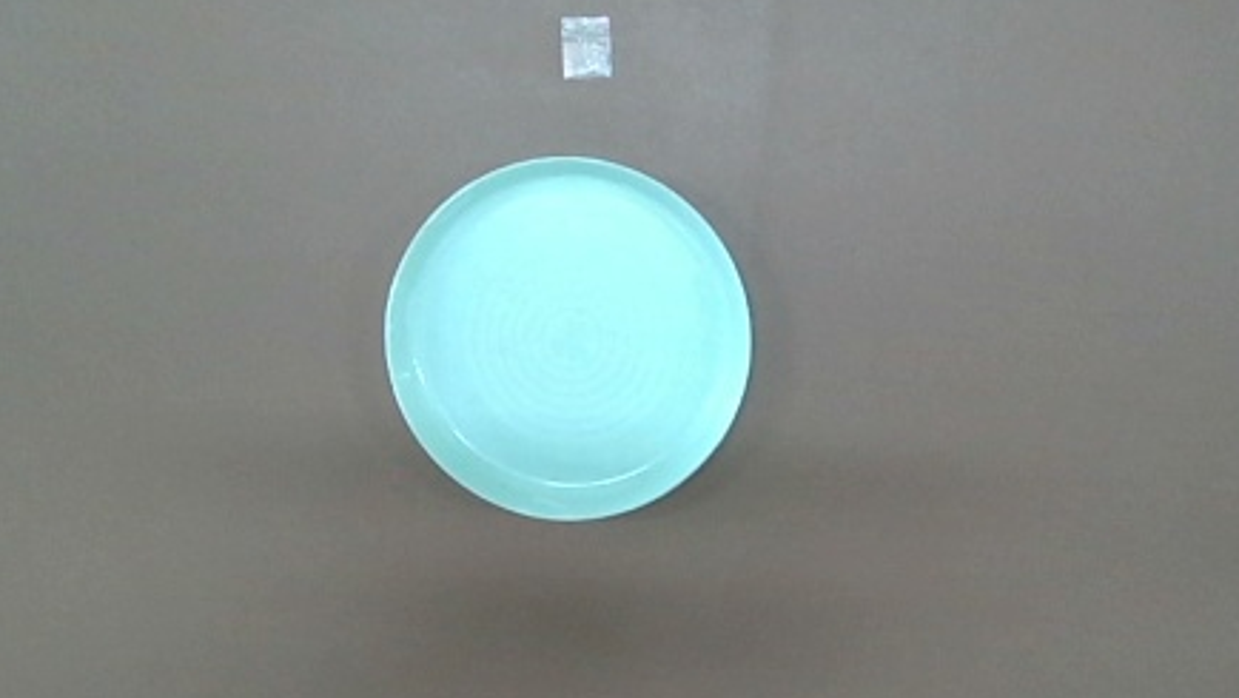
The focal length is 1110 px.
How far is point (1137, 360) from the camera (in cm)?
57.8
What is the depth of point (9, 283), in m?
0.565
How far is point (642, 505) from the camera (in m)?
0.589
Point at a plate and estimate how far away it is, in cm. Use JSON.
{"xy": [571, 309], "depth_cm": 57.0}
